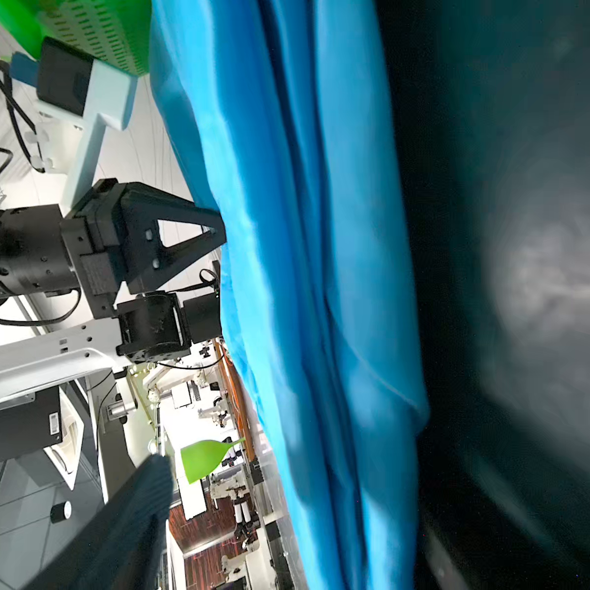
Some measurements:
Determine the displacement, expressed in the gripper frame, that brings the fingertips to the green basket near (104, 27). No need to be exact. 96 mm left; 128 mm up; 164 mm forward
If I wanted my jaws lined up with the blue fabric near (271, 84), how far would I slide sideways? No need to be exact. 4 mm left
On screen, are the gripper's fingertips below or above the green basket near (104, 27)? below
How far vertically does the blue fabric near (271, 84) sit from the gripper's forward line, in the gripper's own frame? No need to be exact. 92 mm up
